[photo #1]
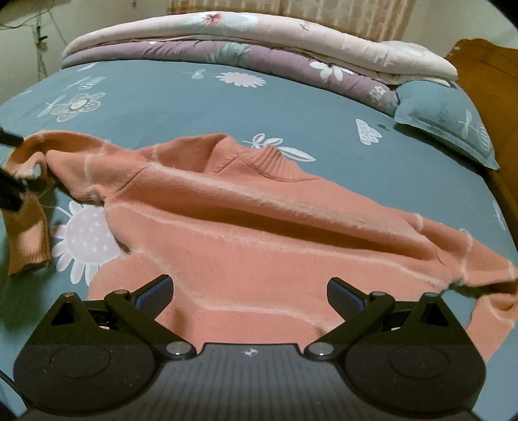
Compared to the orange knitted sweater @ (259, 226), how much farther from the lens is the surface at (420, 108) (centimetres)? approx. 25.0cm
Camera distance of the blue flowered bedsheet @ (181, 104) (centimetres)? approx. 47.7cm
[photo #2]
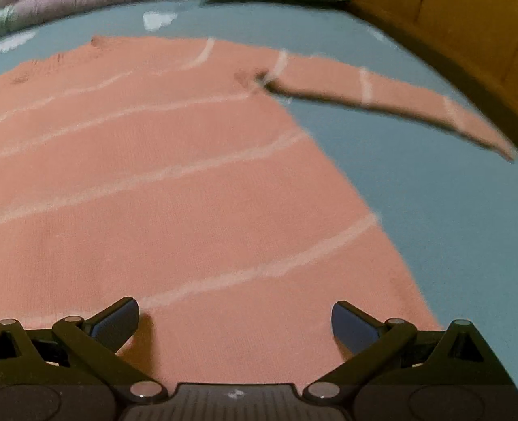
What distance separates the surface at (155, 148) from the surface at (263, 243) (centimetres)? approx. 11.5cm
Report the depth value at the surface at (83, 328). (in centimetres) approx. 8.3cm
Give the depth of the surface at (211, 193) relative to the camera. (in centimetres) approx. 19.8cm
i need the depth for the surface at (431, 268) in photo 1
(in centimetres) approx. 26.0cm
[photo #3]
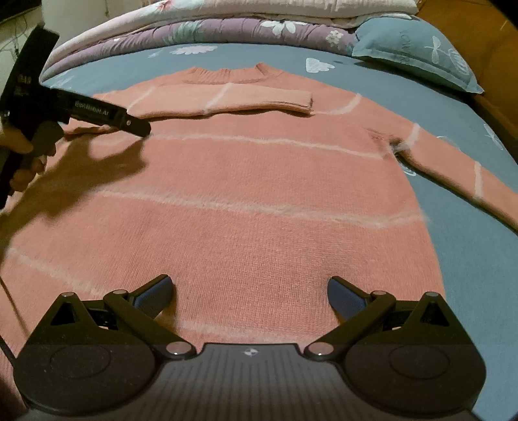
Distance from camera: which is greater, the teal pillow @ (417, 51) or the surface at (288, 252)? the teal pillow @ (417, 51)
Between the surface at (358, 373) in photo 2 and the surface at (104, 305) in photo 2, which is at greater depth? the surface at (104, 305) in photo 2
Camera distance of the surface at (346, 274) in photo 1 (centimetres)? approx. 24.7cm
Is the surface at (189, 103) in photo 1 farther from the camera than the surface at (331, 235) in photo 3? yep
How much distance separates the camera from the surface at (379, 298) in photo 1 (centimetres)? approx. 8.3cm
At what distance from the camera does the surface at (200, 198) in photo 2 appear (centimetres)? approx. 19.4cm
